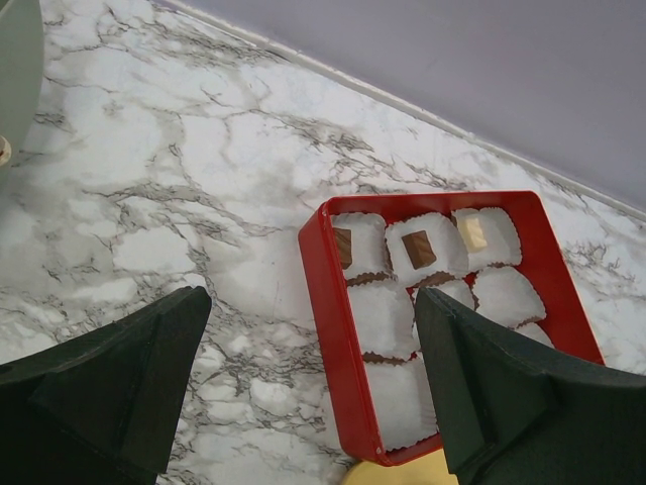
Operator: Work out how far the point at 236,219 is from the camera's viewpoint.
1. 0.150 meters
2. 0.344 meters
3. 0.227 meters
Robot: 2
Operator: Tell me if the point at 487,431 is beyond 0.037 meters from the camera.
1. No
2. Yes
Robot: 2
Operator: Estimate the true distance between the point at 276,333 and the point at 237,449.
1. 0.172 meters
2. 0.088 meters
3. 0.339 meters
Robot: 2
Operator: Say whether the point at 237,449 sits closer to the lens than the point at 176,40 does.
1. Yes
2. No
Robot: 1
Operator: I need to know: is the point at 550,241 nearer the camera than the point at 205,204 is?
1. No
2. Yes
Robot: 1
